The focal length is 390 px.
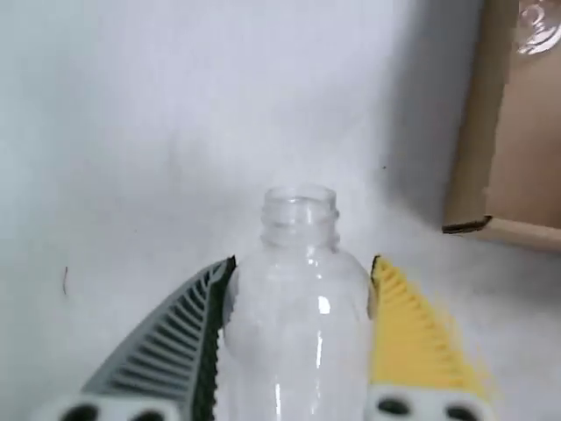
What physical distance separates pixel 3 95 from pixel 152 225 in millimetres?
128

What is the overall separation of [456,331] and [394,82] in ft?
0.449

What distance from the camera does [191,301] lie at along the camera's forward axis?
104 mm

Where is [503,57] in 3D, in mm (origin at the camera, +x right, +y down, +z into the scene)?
(95, -66, 170)

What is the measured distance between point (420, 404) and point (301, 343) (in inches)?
1.27

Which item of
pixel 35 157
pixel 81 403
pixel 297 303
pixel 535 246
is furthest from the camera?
pixel 35 157

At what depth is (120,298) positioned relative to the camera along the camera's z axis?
218 mm

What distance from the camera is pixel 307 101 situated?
0.743ft

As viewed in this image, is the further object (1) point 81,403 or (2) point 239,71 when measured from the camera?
(2) point 239,71

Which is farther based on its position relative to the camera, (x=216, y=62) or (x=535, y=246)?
(x=216, y=62)

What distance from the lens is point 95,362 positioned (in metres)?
0.213

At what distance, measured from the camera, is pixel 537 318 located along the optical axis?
199 millimetres

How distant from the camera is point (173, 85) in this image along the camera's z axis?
0.236 m

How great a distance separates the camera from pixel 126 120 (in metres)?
0.235

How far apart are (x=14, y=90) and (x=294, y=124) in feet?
0.569

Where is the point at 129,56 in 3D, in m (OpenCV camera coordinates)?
(-0.093, -0.094, 0.241)

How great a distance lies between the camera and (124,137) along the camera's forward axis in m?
0.233
